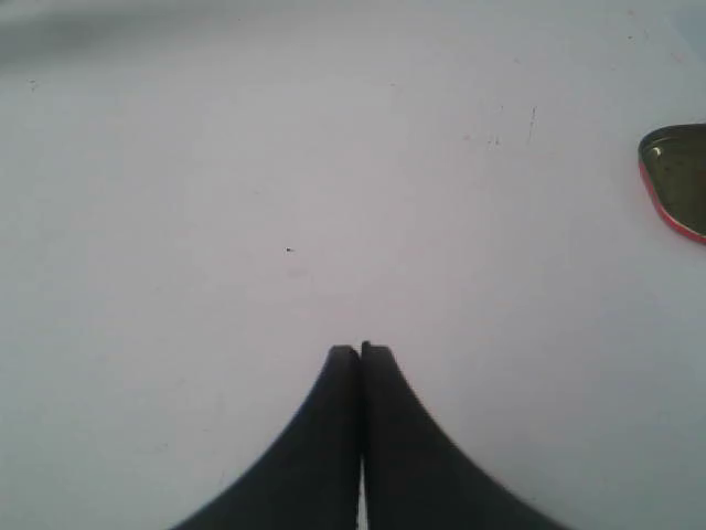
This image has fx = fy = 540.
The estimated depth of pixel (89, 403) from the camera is two hundred thirty-four millimetres.
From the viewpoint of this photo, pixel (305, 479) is sixty-nine millimetres away.
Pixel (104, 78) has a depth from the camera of four hundred seventeen millimetres.
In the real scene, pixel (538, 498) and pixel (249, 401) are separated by one hundred sixteen millimetres, point to point.
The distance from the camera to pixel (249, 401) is two hundred twenty-seven millimetres.
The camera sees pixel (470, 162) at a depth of three hundred twelve millimetres.
